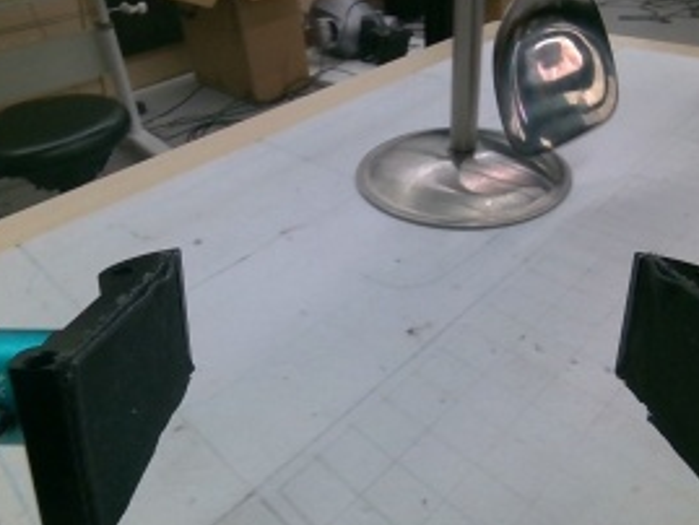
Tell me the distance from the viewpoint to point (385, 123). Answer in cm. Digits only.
48

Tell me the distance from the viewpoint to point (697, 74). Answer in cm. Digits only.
53

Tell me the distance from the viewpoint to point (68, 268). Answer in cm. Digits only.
34

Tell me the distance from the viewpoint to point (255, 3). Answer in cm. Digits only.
208

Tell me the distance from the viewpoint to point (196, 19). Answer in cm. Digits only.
229

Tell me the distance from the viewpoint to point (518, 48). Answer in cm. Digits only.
31

